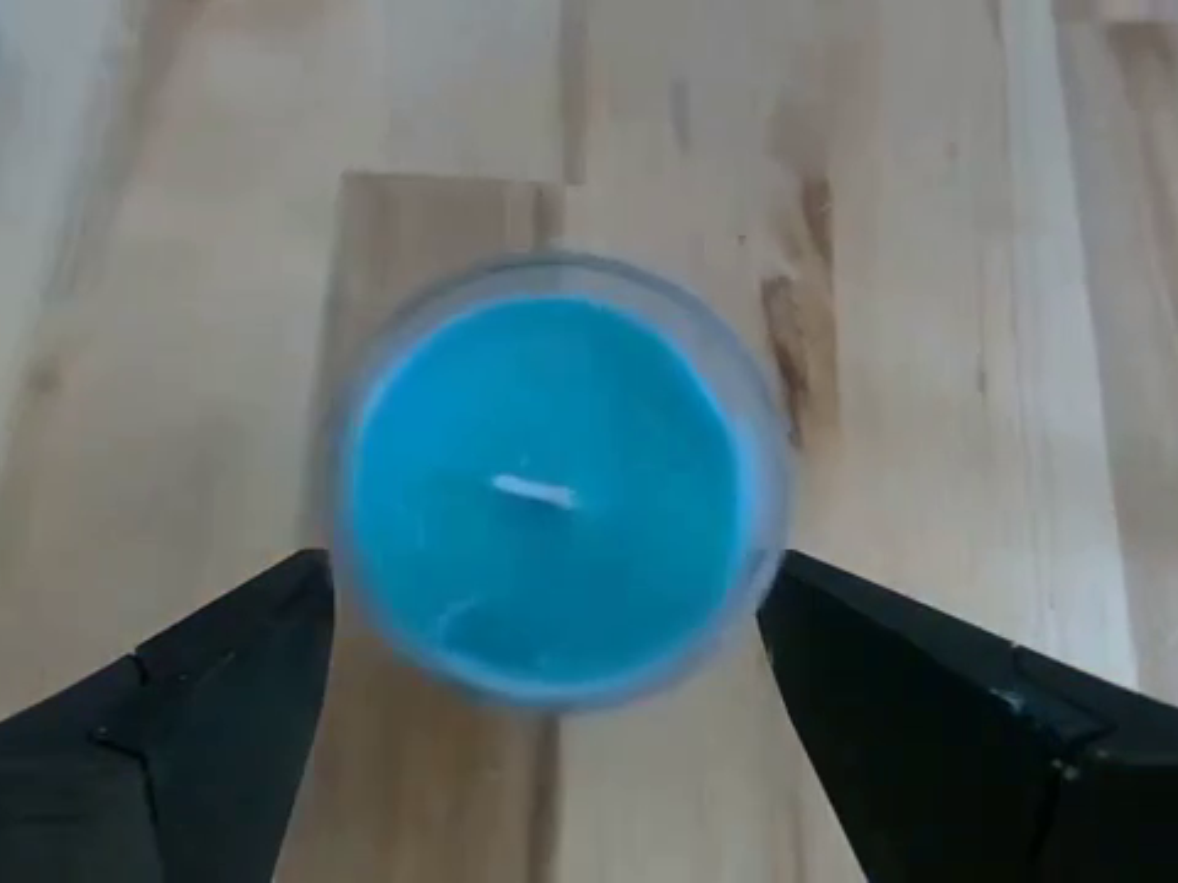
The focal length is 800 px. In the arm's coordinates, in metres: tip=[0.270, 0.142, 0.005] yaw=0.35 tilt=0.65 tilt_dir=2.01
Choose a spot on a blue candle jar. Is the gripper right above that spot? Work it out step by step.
Blue candle jar: pixel (560, 474)
Going straight down, the gripper lands at: (562, 577)
Gap right in the image ≈ -0.001 m
Gap up in the image ≈ 0.010 m
Image right, in the arm's axes = (cos(yaw), sin(yaw)) = (cos(0.35), sin(0.35)) = (0.939, 0.343)
Image up, in the arm's axes = (-sin(yaw), cos(yaw)) = (-0.343, 0.939)
Move = gap right * image right + gap up * image up = -0.001 * (0.939, 0.343) + 0.010 * (-0.343, 0.939) = (-0.004, 0.009) m
New position = tip + move = (0.270, 0.142) + (-0.004, 0.009) = (0.266, 0.151) m
Distance to move = sqrt((-0.004)^2 + 0.009^2) = 0.010 m
Lined up (within 0.02 m)? 0.010 < 0.02, so yes
